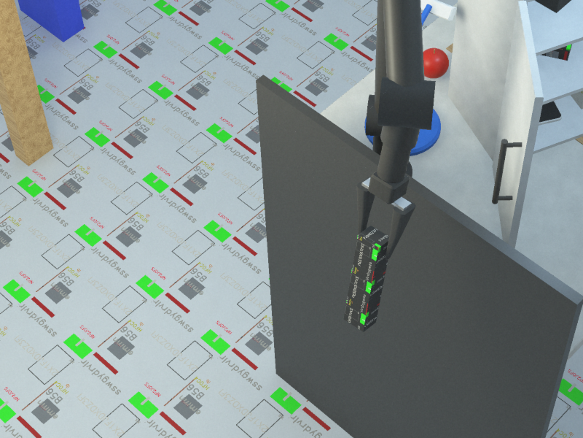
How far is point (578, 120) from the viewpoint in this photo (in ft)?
8.482

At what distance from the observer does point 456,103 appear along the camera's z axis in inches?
103.05

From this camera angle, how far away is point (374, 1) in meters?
4.050

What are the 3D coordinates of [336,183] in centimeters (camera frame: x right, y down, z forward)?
(8.4, -6.6, 241.5)

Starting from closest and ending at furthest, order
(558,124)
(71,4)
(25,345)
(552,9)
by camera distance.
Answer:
(552,9) → (558,124) → (25,345) → (71,4)

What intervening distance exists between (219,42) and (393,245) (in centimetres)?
195.6

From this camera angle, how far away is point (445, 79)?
2.677 m

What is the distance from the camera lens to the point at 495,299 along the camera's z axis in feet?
7.399

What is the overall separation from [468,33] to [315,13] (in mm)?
1629

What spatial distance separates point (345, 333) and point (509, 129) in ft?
2.276

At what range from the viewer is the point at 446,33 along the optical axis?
108.58 inches

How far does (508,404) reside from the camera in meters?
2.457

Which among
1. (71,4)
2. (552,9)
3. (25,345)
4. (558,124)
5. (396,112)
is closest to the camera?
(396,112)

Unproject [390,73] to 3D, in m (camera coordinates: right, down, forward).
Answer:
(0.151, -0.222, 1.968)

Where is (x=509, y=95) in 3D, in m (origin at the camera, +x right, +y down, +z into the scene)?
(0.388, -0.220, 2.299)

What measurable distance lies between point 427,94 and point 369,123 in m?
0.400

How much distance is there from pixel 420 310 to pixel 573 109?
0.526 meters

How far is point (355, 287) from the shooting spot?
87.48 inches

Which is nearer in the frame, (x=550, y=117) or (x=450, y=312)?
(x=450, y=312)

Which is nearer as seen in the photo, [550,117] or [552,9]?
[552,9]

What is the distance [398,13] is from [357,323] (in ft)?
1.912

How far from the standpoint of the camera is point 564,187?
8.197 feet
